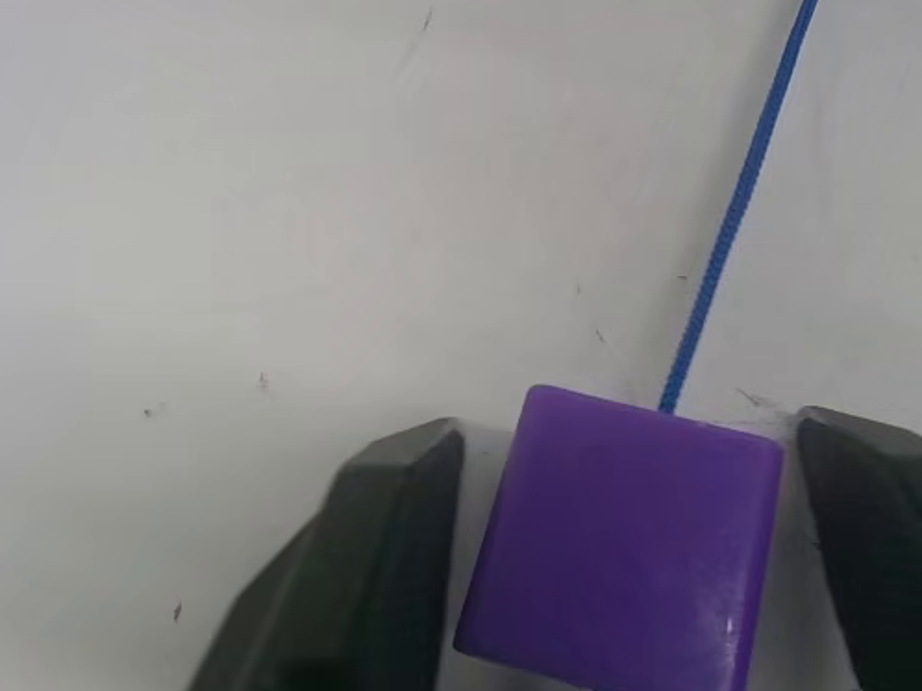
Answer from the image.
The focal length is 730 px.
Input: What's the distance to the purple block @ (617, 580) from the camera position, in centimetres?
Output: 7.9cm
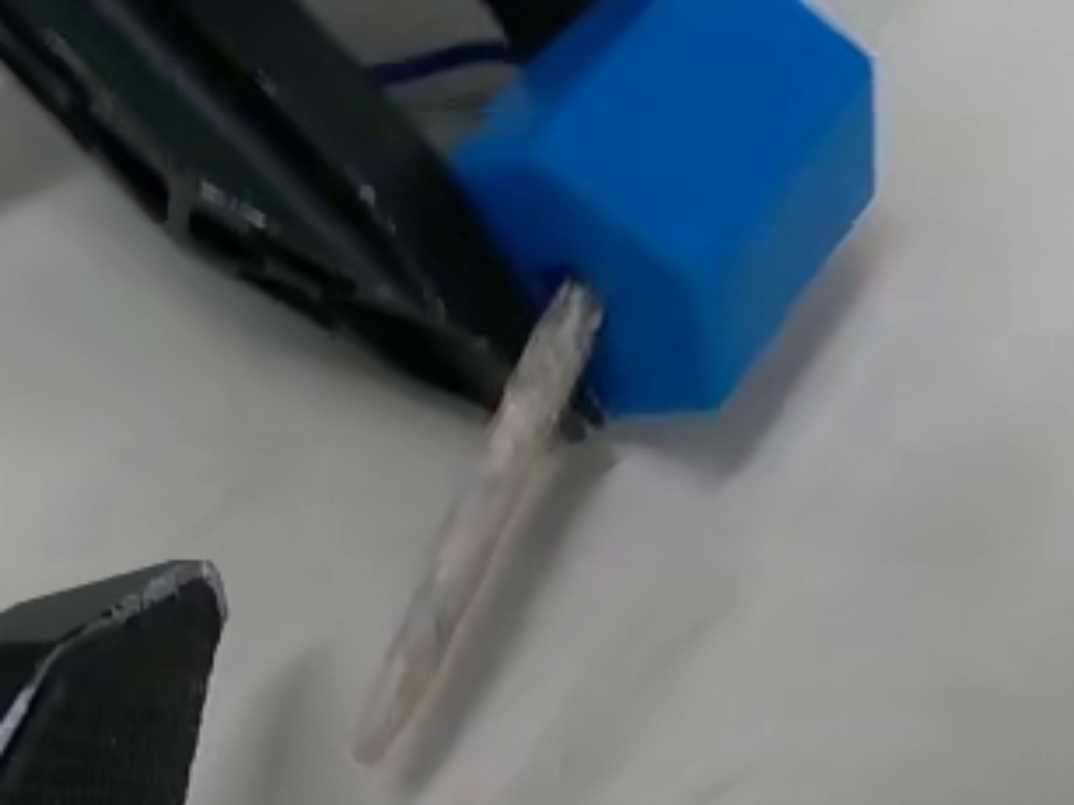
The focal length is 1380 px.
Input: What's the distance to the blue block @ (673, 155) from the camera position, in centimetres?
Output: 11.6cm
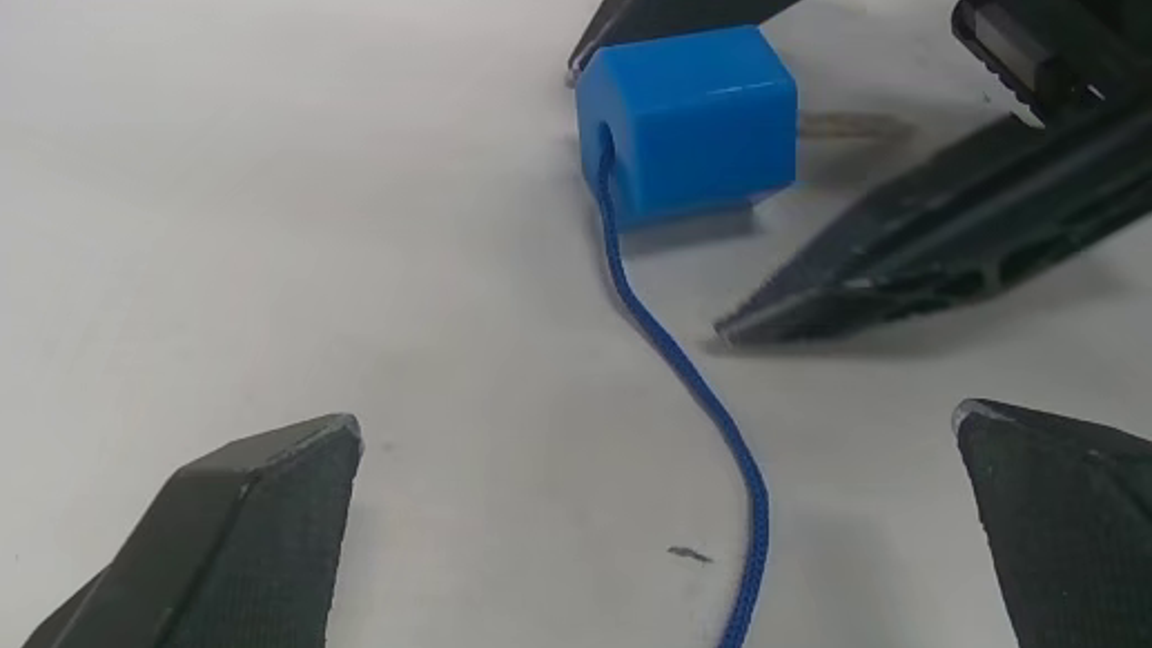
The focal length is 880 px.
Input: What's the distance to the blue block @ (698, 112) from the camera position, in centimetres?
Output: 14.1cm
